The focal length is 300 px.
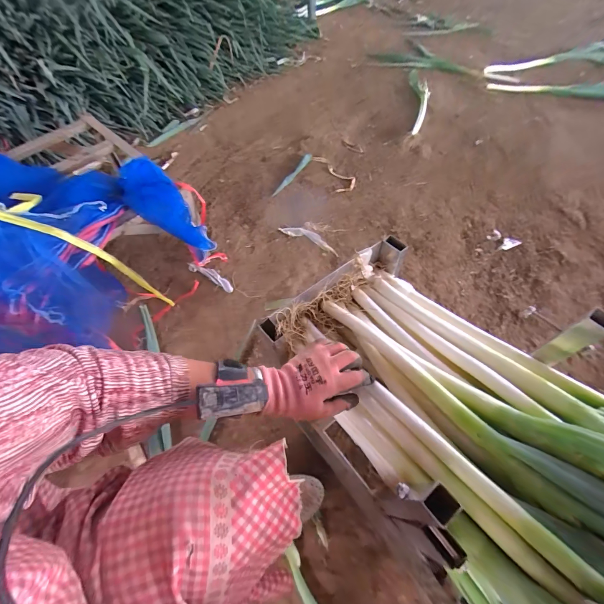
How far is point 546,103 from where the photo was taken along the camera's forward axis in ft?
4.227

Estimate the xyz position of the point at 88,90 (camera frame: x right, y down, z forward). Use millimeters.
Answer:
(-866, -858, 1224)

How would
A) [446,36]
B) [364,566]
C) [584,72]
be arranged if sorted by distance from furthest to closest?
[446,36] > [584,72] > [364,566]

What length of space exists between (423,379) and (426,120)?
1282 millimetres

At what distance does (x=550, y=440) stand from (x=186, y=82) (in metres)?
1.729

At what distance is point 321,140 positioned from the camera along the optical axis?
4.019 feet

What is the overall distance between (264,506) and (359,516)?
1.461 feet

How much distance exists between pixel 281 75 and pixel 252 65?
205 millimetres

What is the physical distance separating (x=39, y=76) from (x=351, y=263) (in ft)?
4.872

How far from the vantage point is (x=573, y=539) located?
27.0cm

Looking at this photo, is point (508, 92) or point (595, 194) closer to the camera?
point (595, 194)

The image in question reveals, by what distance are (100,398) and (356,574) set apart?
0.571 meters

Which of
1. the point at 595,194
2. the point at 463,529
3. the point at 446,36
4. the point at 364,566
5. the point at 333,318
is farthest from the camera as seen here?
the point at 446,36

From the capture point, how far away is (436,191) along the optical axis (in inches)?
42.84

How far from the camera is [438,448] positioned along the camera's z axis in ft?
1.122

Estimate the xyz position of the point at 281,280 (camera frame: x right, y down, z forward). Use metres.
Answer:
(-0.061, -0.064, 0.914)

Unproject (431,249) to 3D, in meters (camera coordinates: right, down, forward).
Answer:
(0.410, -0.165, 0.956)

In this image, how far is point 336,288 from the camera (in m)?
0.528

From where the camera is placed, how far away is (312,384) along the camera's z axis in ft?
1.195

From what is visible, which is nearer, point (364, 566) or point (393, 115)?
point (364, 566)

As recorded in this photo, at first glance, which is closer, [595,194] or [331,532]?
[331,532]

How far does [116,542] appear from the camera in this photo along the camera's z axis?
232 millimetres

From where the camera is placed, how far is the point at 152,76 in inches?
48.83
